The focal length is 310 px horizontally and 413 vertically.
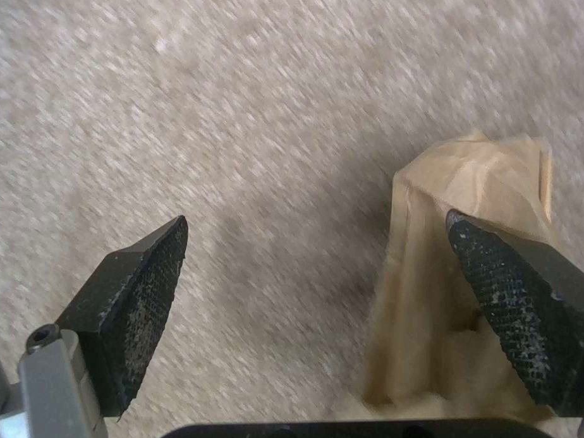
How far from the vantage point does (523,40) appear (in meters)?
0.137

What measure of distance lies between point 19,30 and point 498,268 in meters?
0.229

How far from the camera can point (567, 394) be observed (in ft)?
0.236

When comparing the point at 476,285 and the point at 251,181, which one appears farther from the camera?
the point at 251,181

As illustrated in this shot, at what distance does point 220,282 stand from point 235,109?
65mm

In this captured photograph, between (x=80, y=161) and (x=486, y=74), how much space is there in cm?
20.1

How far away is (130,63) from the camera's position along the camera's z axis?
6.00 inches

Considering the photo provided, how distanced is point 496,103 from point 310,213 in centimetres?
9.3

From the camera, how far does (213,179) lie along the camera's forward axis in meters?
0.153

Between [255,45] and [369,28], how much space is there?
5.4cm

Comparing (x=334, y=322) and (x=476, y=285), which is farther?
(x=334, y=322)

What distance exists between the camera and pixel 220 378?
160 mm

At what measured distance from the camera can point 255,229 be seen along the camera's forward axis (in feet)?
0.502

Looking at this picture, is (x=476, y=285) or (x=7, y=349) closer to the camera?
(x=476, y=285)

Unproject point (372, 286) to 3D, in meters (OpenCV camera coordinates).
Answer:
(0.039, 0.025, 0.150)

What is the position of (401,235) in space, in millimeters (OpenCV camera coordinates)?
(48, 5, 135)

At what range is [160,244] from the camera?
10.0 centimetres

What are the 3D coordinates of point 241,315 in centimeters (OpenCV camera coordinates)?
(-2.6, 3.7, 15.7)

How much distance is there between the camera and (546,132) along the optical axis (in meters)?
0.139

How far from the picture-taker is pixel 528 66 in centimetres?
13.8
